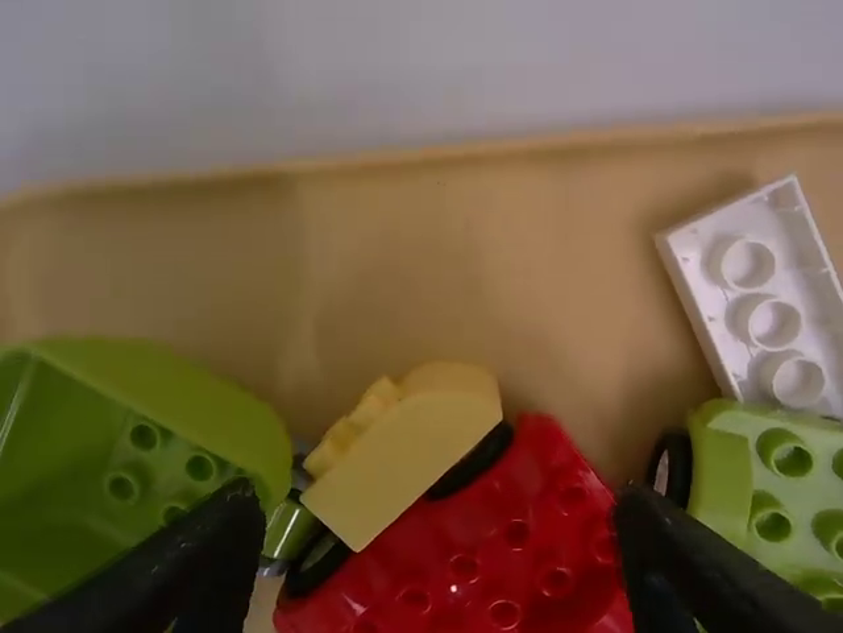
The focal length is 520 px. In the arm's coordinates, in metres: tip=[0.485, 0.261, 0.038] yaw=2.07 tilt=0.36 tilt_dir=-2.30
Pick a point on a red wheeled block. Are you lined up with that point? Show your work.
Red wheeled block: pixel (494, 561)
Where the gripper would land: (447, 461)
Gap right in the picture: about 0.011 m
Gap up in the picture: about -0.026 m
Picture right, in the arm's axes = (cos(yaw), sin(yaw)) = (cos(2.07), sin(2.07)) = (-0.479, 0.878)
Picture up, in the arm's axes = (-sin(yaw), cos(yaw)) = (-0.878, -0.479)
Move = gap right * picture right + gap up * picture up = 0.011 * (-0.479, 0.878) + (-0.026) * (-0.878, -0.479) = (0.018, 0.022) m
Target = tip + move = (0.485, 0.261) + (0.018, 0.022) = (0.503, 0.283) m
Length of the move = sqrt(0.018^2 + 0.022^2) = 0.028 m
Lined up (within 0.02 m)? 0.028 >= 0.02, so no
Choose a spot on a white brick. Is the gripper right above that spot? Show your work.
White brick: pixel (764, 297)
Where the gripper would land: (447, 461)
Gap right in the picture: about 0.075 m
Gap up in the picture: about 0.037 m
Picture right, in the arm's axes = (cos(yaw), sin(yaw)) = (cos(2.07), sin(2.07)) = (-0.479, 0.878)
Picture up, in the arm's axes = (-sin(yaw), cos(yaw)) = (-0.878, -0.479)
Move = gap right * picture right + gap up * picture up = 0.075 * (-0.479, 0.878) + 0.037 * (-0.878, -0.479) = (-0.068, 0.048) m
Target = tip + move = (0.485, 0.261) + (-0.068, 0.048) = (0.417, 0.309) m
Length of the move = sqrt((-0.068)^2 + 0.048^2) = 0.083 m
Lined up (within 0.02 m)? 0.083 >= 0.02, so no
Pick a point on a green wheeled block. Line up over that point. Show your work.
Green wheeled block: pixel (777, 489)
Where the gripper would land: (447, 461)
Gap right in the picture: about 0.074 m
Gap up in the picture: about -0.006 m
Picture right, in the arm's axes = (cos(yaw), sin(yaw)) = (cos(2.07), sin(2.07)) = (-0.479, 0.878)
Picture up, in the arm's axes = (-sin(yaw), cos(yaw)) = (-0.878, -0.479)
Move = gap right * picture right + gap up * picture up = 0.074 * (-0.479, 0.878) + (-0.006) * (-0.878, -0.479) = (-0.030, 0.068) m
Target = tip + move = (0.485, 0.261) + (-0.030, 0.068) = (0.455, 0.329) m
Length of the move = sqrt((-0.030)^2 + 0.068^2) = 0.074 m
Lined up before moving (within 0.02 m)? 0.074 >= 0.02, so no
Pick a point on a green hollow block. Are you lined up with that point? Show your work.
Green hollow block: pixel (160, 450)
Where the gripper would land: (447, 461)
Gap right in the picture: about -0.066 m
Gap up in the picture: about 0.002 m
Picture right, in the arm's axes = (cos(yaw), sin(yaw)) = (cos(2.07), sin(2.07)) = (-0.479, 0.878)
Picture up, in the arm's axes = (-sin(yaw), cos(yaw)) = (-0.878, -0.479)
Move = gap right * picture right + gap up * picture up = -0.066 * (-0.479, 0.878) + 0.002 * (-0.878, -0.479) = (0.030, -0.059) m
Target = tip + move = (0.485, 0.261) + (0.030, -0.059) = (0.515, 0.202) m
Length of the move = sqrt(0.030^2 + (-0.059)^2) = 0.066 m
Lined up (within 0.02 m)? 0.066 >= 0.02, so no
